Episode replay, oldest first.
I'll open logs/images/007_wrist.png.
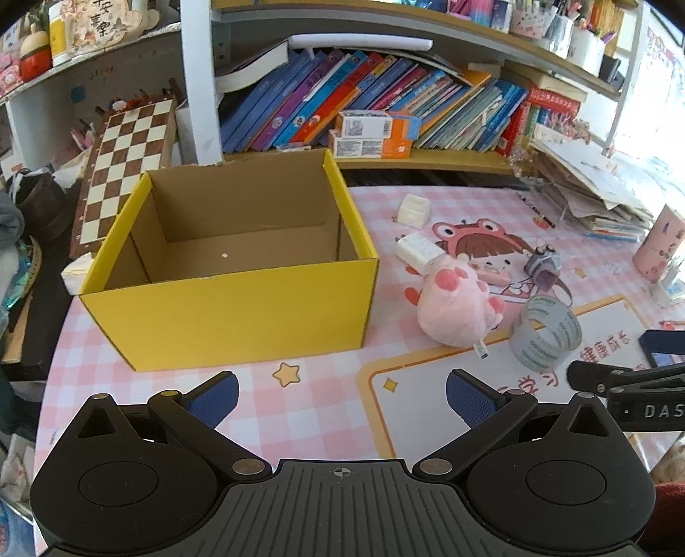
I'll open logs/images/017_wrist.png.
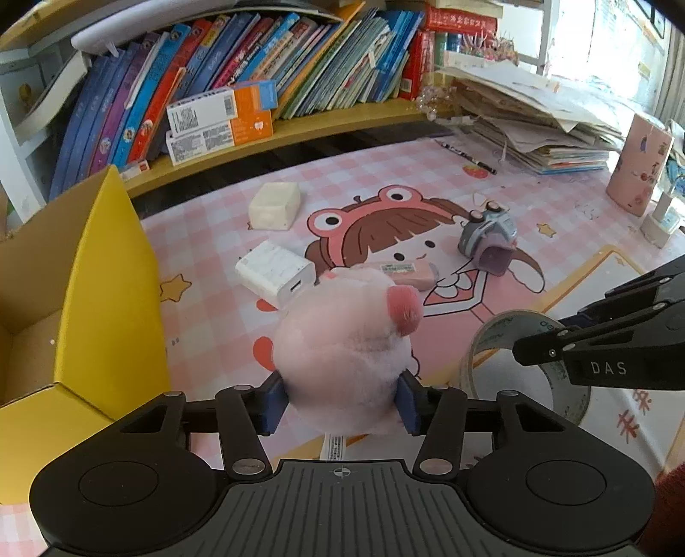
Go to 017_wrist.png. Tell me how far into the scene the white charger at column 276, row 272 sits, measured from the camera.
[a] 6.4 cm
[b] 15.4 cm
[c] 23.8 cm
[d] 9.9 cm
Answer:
[c]
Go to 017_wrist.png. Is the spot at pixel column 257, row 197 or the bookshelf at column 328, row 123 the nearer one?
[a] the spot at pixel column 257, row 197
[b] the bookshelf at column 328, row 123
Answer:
[a]
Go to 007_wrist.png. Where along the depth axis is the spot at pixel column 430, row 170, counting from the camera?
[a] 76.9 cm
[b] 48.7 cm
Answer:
[a]
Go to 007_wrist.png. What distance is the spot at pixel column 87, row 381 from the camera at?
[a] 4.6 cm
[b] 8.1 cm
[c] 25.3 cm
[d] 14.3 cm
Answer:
[c]
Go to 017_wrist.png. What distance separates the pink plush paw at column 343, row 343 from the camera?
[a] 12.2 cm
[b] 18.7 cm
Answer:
[a]
